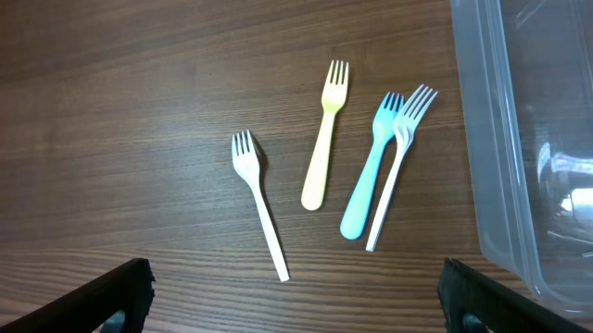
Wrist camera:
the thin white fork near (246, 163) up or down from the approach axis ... down
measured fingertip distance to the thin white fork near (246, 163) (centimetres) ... 23.7
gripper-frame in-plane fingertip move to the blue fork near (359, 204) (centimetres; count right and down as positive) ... (6.3, 9.6)
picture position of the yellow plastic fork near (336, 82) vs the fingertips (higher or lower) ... higher
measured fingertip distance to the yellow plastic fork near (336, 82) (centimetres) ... 26.7
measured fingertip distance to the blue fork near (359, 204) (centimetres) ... 21.7
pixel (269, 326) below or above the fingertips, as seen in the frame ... below
